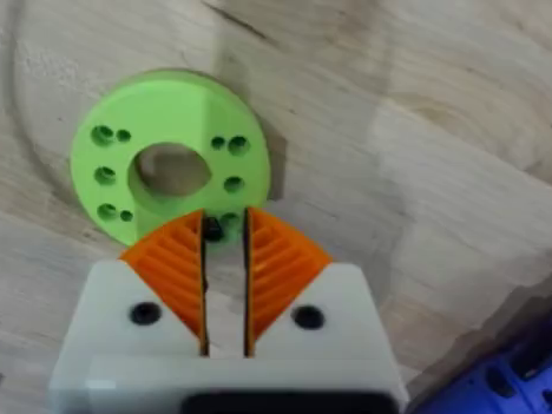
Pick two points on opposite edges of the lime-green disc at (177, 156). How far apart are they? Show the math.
True size ≈ 9.0 cm
Endpoints: (71, 160), (266, 153)
Size in the image = √((266 - 71)² + (160 - 153)²) = 195 px
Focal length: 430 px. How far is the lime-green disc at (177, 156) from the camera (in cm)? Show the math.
Distance from the camera = focal length × true size / size in the image = 430 × 9.0 / 195 = 19.8 cm
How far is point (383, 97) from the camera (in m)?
0.19
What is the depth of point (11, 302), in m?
0.26
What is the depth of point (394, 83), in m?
0.19
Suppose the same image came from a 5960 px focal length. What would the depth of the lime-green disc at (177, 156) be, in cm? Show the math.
Distance from the camera = focal length × true size / size in the image = 5960 × 9.0 / 195 = 275.1 cm
